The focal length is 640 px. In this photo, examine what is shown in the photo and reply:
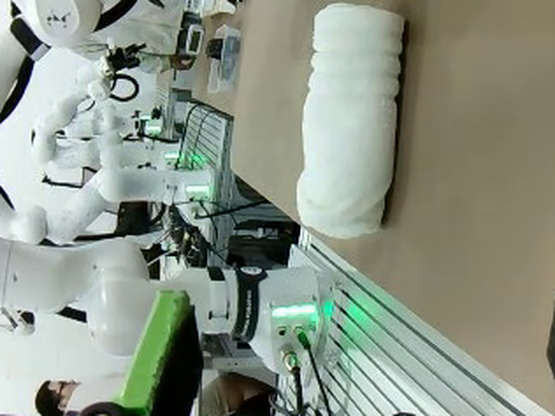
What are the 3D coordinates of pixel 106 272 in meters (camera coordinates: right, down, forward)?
(-0.264, 0.102, 0.958)

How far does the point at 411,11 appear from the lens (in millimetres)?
563

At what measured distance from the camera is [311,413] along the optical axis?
3.647ft

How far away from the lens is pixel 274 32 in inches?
39.64

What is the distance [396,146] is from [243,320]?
587mm

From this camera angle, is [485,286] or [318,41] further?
[318,41]

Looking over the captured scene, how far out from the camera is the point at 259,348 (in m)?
1.113

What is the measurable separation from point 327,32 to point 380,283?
23.5 cm

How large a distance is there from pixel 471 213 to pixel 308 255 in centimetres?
73.6

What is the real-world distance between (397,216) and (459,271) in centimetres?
11.1

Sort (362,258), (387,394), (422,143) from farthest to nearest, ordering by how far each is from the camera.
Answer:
(387,394)
(362,258)
(422,143)

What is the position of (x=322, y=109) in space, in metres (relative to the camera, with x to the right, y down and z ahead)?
(0.039, -0.086, 0.557)

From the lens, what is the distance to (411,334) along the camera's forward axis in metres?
0.805

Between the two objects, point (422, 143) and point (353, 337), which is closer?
point (422, 143)

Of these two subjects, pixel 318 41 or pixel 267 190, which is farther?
pixel 267 190

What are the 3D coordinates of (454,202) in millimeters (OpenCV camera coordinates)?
(134, -3, 476)

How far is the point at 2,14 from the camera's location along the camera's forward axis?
4.778 meters

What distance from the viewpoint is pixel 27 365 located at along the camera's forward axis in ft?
14.660

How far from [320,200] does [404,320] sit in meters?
0.331

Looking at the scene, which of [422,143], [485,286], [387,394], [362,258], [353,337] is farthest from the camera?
[353,337]

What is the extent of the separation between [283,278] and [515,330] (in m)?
0.731

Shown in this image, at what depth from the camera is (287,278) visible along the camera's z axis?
111.1 centimetres

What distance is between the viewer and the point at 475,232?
446mm
